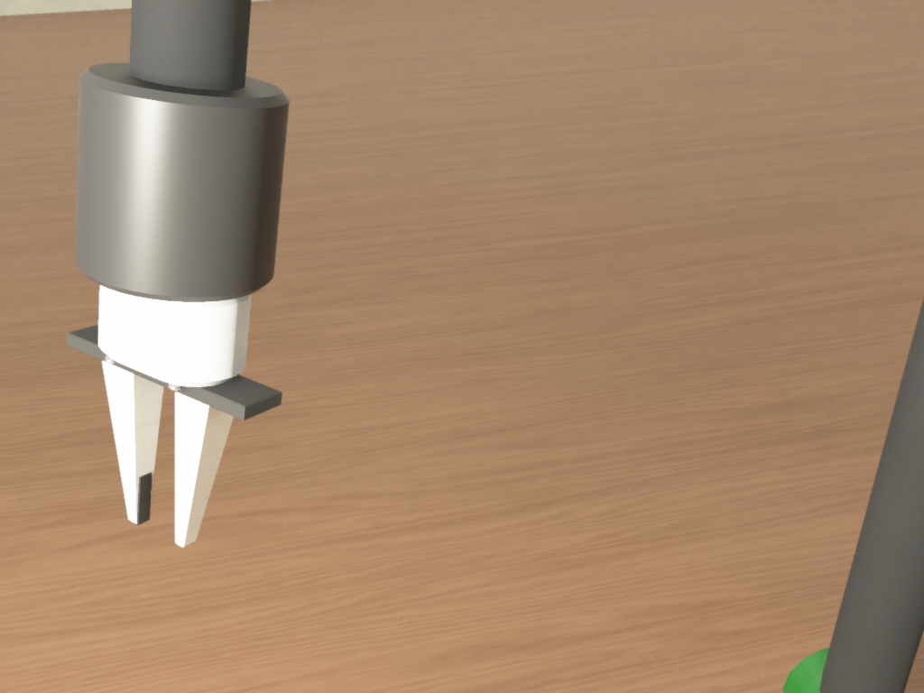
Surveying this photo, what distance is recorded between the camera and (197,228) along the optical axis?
1.223 feet

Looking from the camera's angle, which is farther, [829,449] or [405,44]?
[405,44]

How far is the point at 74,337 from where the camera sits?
1.432ft

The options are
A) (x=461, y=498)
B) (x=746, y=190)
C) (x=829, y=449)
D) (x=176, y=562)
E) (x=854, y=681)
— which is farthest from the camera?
(x=746, y=190)

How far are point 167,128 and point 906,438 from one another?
35.1cm

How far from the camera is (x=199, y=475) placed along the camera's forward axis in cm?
42.7

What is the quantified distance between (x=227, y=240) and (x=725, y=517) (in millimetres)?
645

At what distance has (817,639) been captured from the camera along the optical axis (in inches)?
30.84

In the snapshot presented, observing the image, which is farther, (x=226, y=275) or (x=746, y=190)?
(x=746, y=190)

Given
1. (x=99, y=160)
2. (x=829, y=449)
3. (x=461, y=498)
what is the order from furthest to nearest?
(x=829, y=449), (x=461, y=498), (x=99, y=160)

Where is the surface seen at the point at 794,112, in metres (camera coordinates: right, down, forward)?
(0.640, -0.451, 2.061)

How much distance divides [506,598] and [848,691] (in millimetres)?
319

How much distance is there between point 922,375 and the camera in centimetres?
47.9

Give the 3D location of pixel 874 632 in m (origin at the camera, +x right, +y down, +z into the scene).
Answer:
(0.206, 0.143, 0.535)

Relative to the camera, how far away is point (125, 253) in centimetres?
37.4

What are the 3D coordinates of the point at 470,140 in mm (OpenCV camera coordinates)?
(15, -370, 1920)

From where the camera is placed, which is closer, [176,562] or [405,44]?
[176,562]

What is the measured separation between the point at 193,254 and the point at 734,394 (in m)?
0.821

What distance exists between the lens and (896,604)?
0.524 m

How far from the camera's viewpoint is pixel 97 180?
14.62 inches

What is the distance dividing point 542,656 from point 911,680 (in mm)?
257

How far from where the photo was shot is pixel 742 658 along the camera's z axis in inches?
30.20

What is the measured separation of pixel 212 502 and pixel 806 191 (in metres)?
1.100
